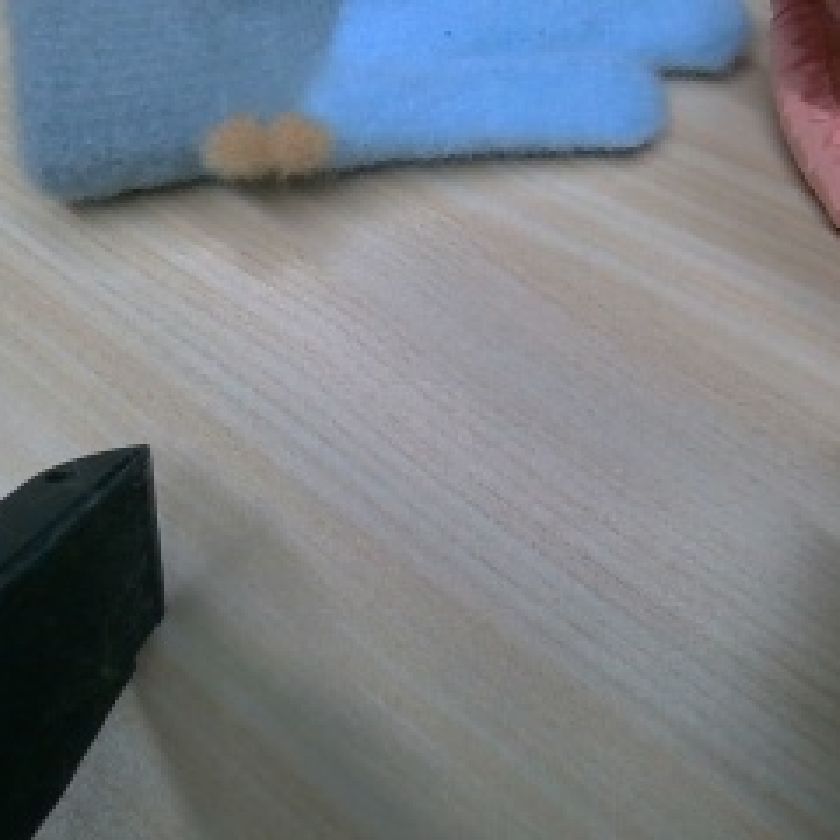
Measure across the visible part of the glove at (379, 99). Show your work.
True size ≈ 10.7 cm
Endpoints: (19, 99), (659, 99)
Apparent size = 659 - 19 = 640 px
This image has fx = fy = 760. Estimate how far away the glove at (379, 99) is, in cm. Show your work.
Distance from the camera = focal length × true size / apparent size = 760 × 10.7 / 640 = 12.7 cm
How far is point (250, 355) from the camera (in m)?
0.116
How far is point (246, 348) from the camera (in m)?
0.117
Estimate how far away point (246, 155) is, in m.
0.124
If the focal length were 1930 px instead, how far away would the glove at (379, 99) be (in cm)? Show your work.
Distance from the camera = focal length × true size / apparent size = 1930 × 10.7 / 640 = 32.3 cm
